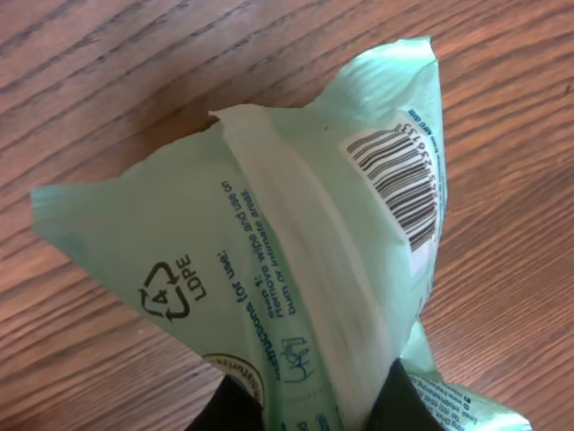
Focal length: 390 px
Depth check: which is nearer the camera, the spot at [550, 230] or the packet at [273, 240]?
The packet at [273, 240]

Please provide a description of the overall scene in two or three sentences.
A crumpled, pale green plastic packet with printed text, a recycling symbol and a barcode is seen from above against a brown wood-grain surface. Dark gripper fingers are visible at the bottom edge of the image, close to the packet.

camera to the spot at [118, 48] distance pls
0.12m

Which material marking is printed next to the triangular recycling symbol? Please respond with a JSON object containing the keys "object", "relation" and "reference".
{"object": "the letters LDPE", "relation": "next to", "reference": "the triangular recycling symbol"}

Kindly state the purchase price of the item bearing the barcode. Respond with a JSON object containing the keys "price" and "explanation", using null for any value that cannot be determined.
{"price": null, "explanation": "The price cannot be determined from the photo, as no legible price is visible."}

